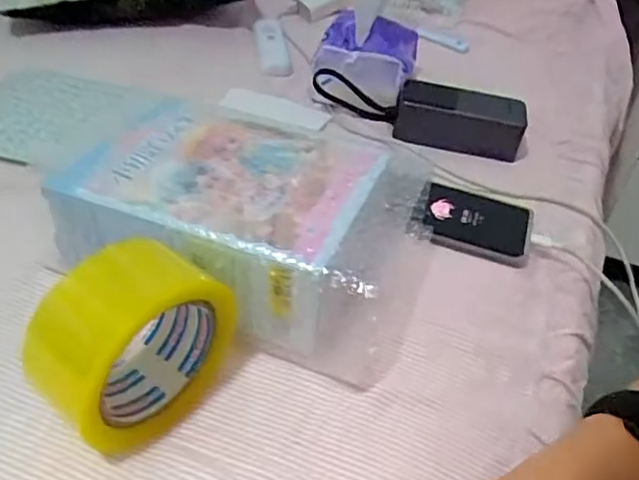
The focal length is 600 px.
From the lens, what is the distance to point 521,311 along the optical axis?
472mm

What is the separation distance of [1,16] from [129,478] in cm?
59.2

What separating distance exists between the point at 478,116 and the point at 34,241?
1.420ft

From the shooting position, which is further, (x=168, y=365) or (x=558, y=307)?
(x=558, y=307)

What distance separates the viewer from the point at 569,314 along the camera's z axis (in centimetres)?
48.7

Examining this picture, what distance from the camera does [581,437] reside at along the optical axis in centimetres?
30.1

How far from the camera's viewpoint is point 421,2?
863 mm

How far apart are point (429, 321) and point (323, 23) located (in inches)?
21.66

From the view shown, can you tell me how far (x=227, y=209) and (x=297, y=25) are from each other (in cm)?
52.8

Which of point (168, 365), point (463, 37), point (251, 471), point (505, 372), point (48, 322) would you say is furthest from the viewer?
point (463, 37)

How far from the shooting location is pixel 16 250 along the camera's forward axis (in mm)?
456

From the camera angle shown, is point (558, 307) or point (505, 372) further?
point (558, 307)

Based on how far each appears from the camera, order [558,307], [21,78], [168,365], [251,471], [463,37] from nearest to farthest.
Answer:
[251,471] < [168,365] < [558,307] < [21,78] < [463,37]

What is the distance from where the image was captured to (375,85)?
63.4 cm

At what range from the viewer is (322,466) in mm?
346

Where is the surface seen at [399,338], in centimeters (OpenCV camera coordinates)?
(5.6, 6.9, 42.0)

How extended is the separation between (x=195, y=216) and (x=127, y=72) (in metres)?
0.501

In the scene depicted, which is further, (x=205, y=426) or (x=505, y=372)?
(x=505, y=372)

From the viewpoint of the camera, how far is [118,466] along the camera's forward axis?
1.095 ft

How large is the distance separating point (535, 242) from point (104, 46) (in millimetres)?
585

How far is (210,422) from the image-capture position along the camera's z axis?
0.359 metres

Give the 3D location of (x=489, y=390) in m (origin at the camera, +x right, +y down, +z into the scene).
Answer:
(0.115, 0.102, 0.405)

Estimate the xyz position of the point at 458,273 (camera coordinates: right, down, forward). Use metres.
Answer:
(0.112, 0.027, 0.480)
